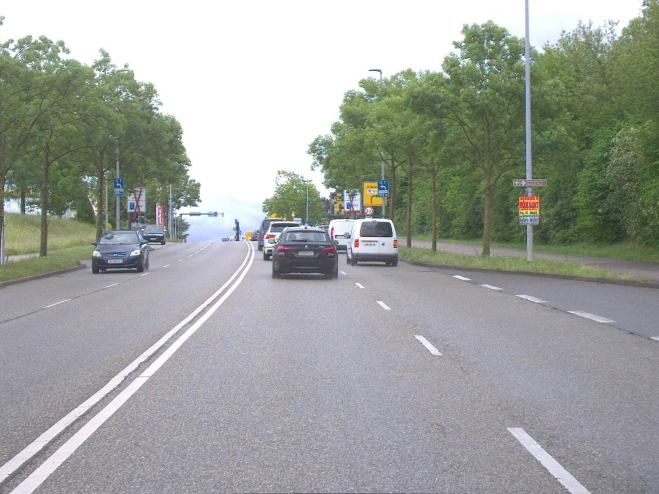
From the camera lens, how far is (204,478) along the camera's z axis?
845cm

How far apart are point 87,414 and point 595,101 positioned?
4826 cm

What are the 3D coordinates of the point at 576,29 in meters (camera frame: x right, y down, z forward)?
(10.89, -9.55, 62.37)

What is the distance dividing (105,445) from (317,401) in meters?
2.71

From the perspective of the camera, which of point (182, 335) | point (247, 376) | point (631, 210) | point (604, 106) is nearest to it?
point (247, 376)

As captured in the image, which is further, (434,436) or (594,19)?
(594,19)

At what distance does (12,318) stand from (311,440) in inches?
576

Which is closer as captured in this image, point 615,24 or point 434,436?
point 434,436

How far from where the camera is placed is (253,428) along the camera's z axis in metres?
10.5

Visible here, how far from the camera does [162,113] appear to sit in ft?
247

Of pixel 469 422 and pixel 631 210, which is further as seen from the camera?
pixel 631 210

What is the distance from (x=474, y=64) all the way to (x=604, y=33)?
12.8 metres

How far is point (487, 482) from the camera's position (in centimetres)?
841

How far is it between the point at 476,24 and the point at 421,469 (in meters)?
40.6

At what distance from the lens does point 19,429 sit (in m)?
10.5

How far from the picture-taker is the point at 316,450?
943 cm

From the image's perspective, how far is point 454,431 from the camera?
1037 centimetres

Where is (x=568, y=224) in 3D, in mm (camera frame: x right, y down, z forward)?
(11250, -1068, 66399)

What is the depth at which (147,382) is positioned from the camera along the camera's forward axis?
43.5 feet

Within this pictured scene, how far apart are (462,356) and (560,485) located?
799cm

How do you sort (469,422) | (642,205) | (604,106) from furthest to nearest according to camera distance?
(604,106)
(642,205)
(469,422)

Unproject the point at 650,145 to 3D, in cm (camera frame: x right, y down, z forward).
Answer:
(1106, -349, 4859)

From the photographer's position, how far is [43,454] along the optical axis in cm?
926
